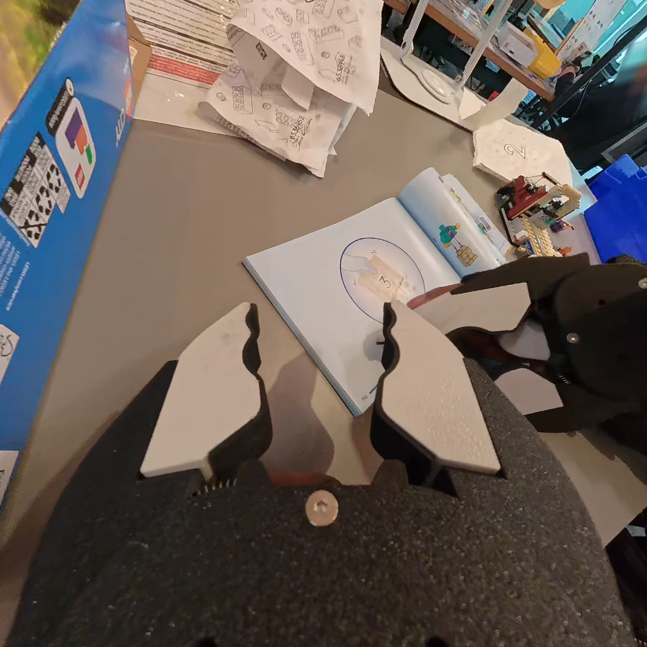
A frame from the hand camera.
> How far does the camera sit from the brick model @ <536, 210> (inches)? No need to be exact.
About 15 inches.
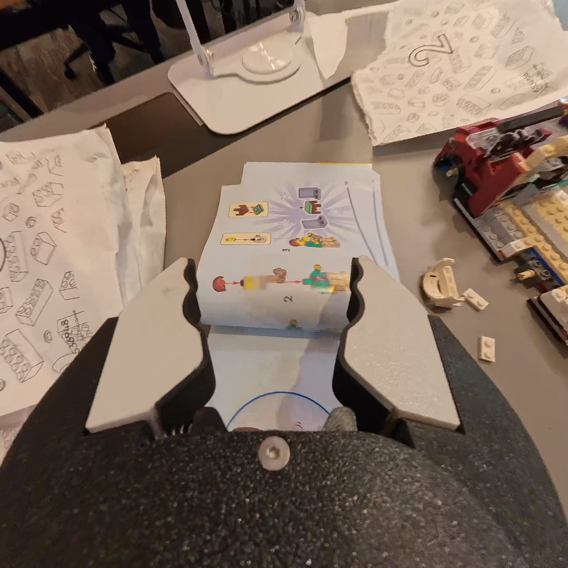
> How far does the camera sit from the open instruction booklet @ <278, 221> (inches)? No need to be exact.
About 9 inches.
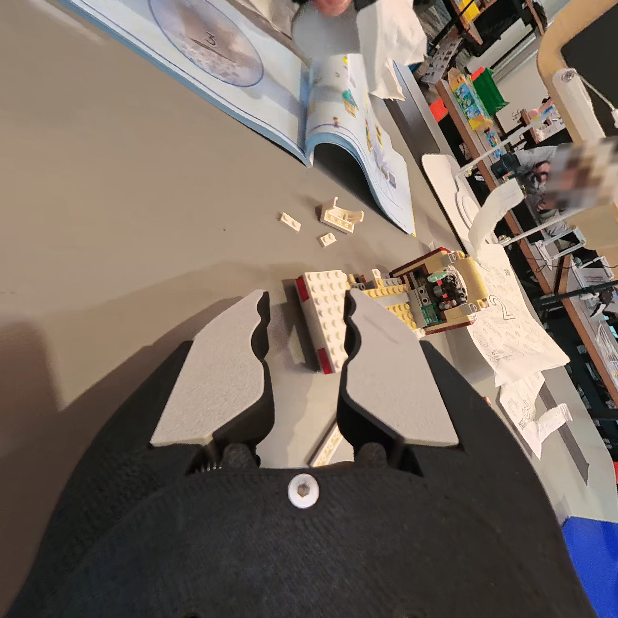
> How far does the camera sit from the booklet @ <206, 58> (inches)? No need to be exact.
About 8 inches.
